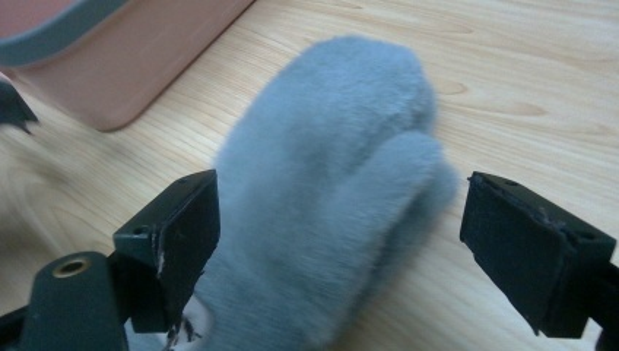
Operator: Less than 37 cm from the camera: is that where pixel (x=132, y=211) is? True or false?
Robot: True.
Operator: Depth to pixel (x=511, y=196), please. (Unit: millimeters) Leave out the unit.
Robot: 79
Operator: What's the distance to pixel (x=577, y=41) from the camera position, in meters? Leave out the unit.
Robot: 0.232
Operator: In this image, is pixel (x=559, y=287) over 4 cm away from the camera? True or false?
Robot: True.
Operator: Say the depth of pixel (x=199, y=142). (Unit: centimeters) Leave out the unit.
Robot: 23.5
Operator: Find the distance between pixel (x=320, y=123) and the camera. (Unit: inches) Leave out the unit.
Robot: 6.7
